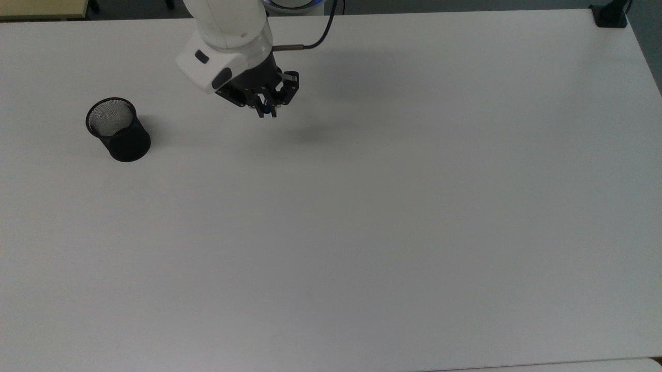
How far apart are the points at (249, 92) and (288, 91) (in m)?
0.059
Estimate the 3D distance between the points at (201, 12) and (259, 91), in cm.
21.1
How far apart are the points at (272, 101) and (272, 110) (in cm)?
3.1
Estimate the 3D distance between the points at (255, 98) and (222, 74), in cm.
16.9
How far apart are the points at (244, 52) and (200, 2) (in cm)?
9.4
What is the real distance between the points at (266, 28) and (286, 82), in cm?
12.9
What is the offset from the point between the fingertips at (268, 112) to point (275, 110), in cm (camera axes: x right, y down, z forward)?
1.4, 0.0, -1.9
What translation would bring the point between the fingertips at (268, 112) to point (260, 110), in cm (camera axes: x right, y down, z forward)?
-1.1, 0.0, -2.2
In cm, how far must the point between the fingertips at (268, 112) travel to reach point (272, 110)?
2.9
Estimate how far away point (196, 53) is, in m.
0.584
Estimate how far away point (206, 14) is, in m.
0.510
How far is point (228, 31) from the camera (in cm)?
54.1
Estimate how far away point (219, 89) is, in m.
0.705
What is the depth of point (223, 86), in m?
0.710
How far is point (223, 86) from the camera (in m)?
0.710
